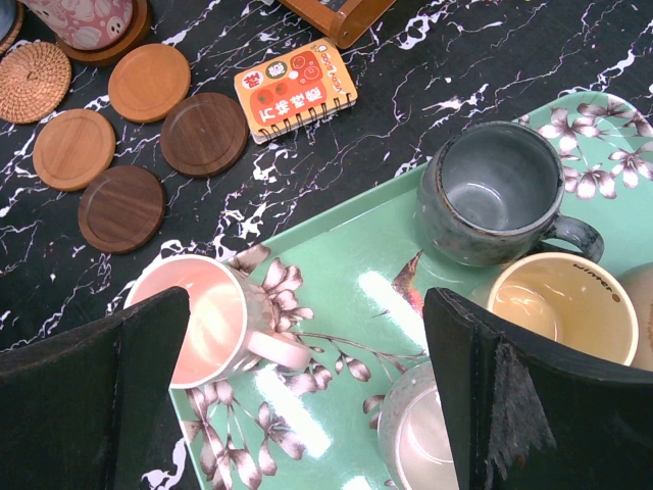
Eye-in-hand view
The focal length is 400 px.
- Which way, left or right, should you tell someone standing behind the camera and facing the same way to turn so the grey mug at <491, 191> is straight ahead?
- Right.
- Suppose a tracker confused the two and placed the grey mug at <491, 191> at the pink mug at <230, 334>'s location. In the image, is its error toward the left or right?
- Left.
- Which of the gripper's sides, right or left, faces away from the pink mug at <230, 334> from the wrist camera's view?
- Right.
